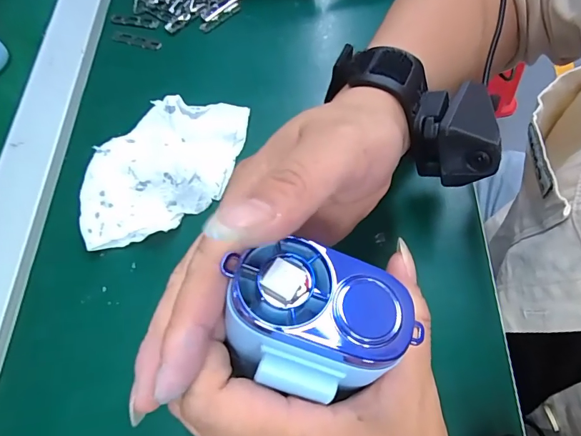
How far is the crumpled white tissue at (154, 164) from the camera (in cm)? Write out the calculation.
Edges: (82, 240), (249, 109)
Physical size: about 14.7 cm
Size in the image = sqrt((249 - 82)^2 + (240 - 109)^2) = 212 px
Focal length: about 410 px
Distance = focal length * physical size / size in the image = 410 * 14.7 / 212 = 28.4 cm
